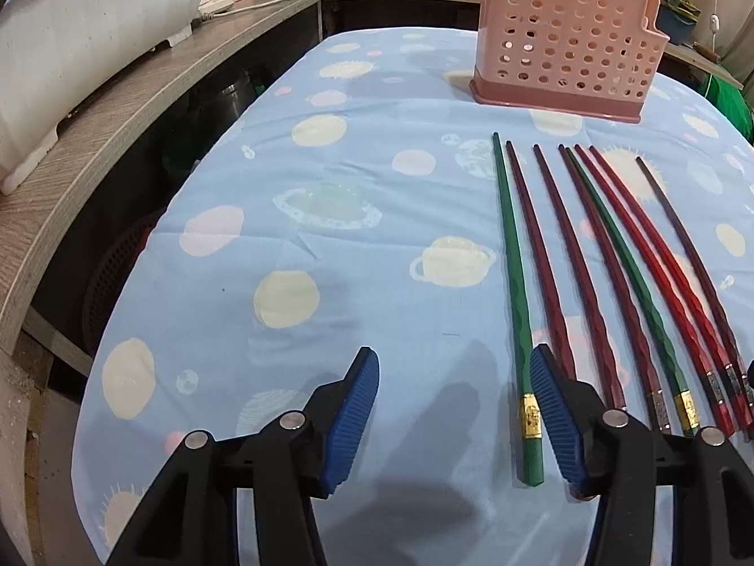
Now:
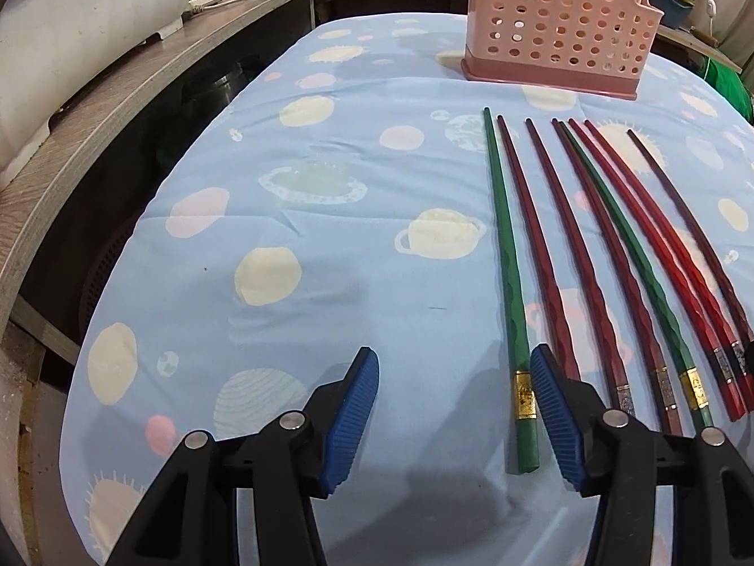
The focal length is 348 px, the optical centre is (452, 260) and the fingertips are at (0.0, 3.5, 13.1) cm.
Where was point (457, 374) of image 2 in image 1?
[466, 397]
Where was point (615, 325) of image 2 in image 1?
[615, 350]
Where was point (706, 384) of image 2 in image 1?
[698, 406]
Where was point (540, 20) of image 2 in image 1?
[550, 45]
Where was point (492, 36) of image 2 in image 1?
[502, 59]
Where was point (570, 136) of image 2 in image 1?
[575, 163]
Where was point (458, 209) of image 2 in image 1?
[469, 237]
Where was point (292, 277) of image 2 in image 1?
[311, 301]
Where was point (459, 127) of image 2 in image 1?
[469, 152]
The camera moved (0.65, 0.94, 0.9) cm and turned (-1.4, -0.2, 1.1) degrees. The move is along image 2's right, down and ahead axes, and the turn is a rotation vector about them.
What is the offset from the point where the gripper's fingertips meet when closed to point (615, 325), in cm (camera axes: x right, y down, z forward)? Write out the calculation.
Same point in image 1: (615, 350)
Lens distortion: too large to triangulate
Depth ≈ 14.8 cm
Right of the camera ≈ 7.6 cm
Down from the camera ≈ 3.0 cm
Offset = (right, down, depth) - fingertips = (7.6, 3.0, 14.8) - (0.0, 3.5, 13.1) = (7.6, -0.5, 1.7) cm
Between the fingers? no
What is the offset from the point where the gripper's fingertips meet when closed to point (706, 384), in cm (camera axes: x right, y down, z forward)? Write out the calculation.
Same point in image 1: (698, 406)
Lens distortion: too large to triangulate
Depth ≈ 12.9 cm
Right of the camera ≈ 12.5 cm
Down from the camera ≈ 6.1 cm
Offset = (right, down, depth) - fingertips = (12.5, 6.1, 12.9) - (0.0, 3.5, 13.1) = (12.5, 2.6, -0.2) cm
Between the fingers? no
